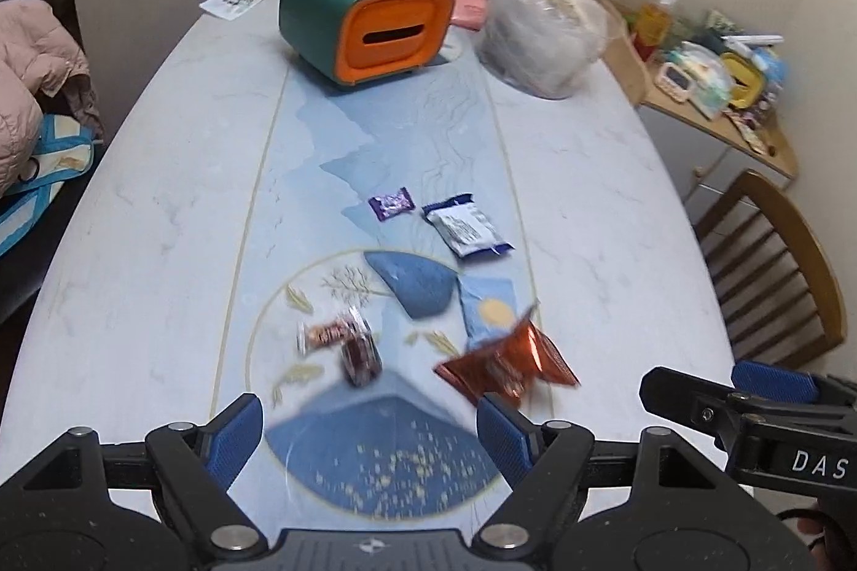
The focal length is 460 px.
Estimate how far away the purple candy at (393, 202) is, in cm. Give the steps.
Real span ≈ 4.1 cm
Opposite edges: (373, 210), (410, 197)
Apparent span = √((410 − 373)² + (210 − 197)²) = 39 px
Depth = focal length × real span / apparent span = 460 × 4.1 / 39 = 48.4 cm
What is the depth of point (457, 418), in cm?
37.2
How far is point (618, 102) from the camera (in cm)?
71.3
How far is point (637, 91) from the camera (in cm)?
70.8
